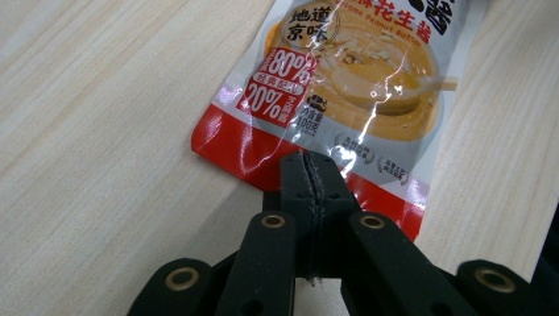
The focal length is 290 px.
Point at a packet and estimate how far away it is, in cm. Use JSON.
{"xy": [338, 88], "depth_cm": 11.2}
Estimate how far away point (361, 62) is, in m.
0.114
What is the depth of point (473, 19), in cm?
14.4
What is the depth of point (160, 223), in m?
0.106
